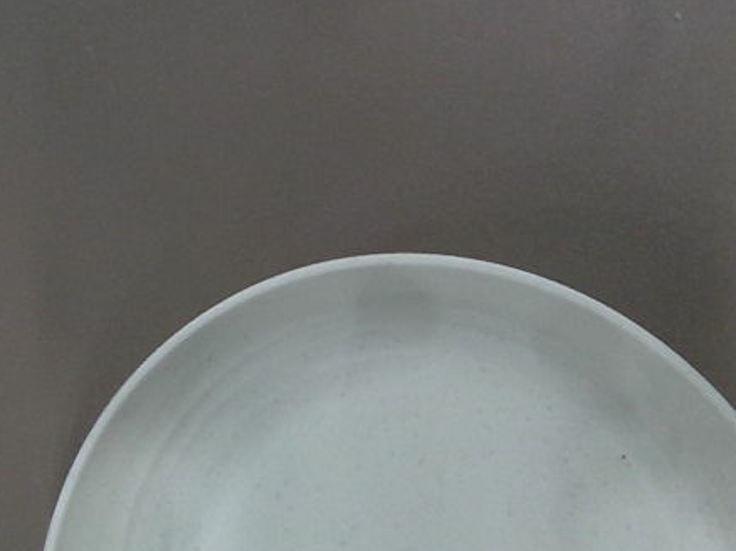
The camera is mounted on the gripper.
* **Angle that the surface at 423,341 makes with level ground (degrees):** 21°
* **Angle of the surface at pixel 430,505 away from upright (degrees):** 90°
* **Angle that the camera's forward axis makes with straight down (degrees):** 9°
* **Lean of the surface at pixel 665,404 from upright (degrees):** 41°
